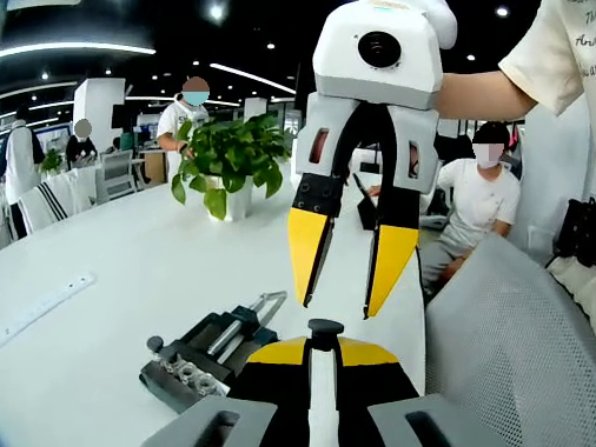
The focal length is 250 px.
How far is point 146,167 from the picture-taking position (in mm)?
3362

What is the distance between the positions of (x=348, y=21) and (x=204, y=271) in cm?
43.7

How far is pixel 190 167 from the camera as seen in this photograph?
1.936 feet

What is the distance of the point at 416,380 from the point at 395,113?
27.2 cm

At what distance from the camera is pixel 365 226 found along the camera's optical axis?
2.178 ft

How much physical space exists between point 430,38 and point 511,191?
114.8cm

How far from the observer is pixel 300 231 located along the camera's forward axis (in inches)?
4.98

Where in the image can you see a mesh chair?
[522,347]

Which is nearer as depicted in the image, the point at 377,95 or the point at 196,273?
the point at 377,95

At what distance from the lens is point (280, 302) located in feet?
1.180

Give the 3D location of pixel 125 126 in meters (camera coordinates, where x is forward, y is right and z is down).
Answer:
(2.491, -2.278, -1.276)

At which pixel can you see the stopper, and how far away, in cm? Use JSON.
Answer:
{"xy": [325, 331], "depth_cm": 11.5}

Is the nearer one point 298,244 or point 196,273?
point 298,244

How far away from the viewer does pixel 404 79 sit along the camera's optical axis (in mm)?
113

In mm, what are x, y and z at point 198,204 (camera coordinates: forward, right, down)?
(824, -350, -70)

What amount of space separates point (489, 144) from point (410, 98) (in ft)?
3.312

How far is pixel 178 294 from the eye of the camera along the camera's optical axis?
36.1 cm

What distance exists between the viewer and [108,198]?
0.882 m

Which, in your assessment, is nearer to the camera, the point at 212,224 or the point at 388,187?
the point at 388,187
